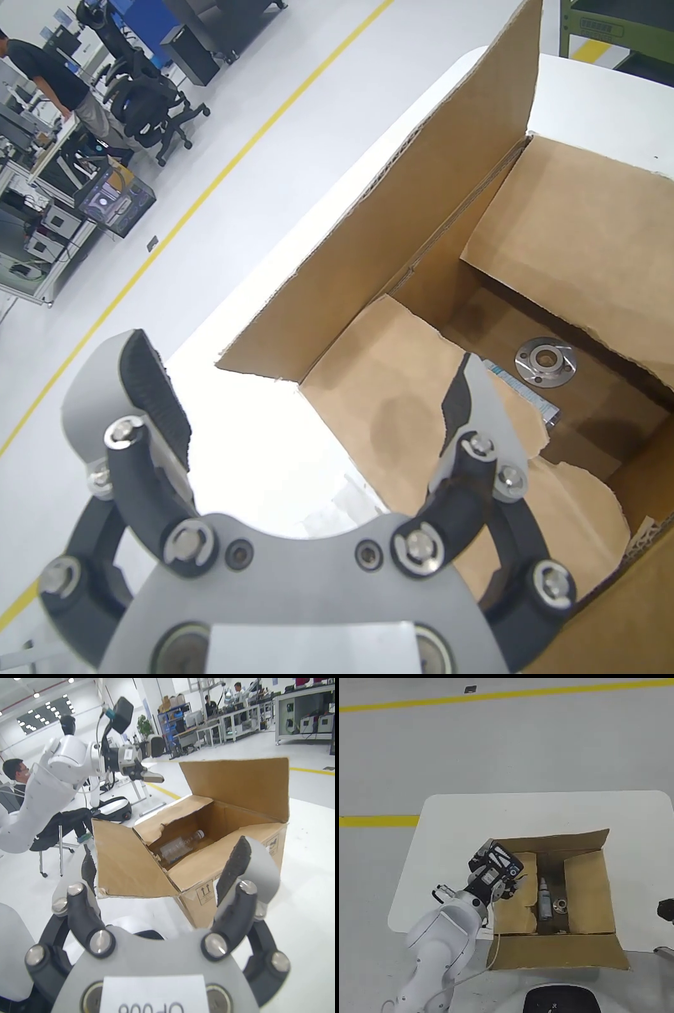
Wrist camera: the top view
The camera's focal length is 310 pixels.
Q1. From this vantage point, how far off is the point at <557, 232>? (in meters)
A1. 0.261 meters

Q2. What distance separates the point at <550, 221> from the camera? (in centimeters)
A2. 26.4 centimeters

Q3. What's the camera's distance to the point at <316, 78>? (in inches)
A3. 74.2 inches

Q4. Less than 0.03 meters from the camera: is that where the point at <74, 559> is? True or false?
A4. False

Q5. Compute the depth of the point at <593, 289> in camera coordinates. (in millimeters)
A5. 246 millimeters

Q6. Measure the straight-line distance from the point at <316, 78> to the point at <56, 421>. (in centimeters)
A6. 296.9 centimeters

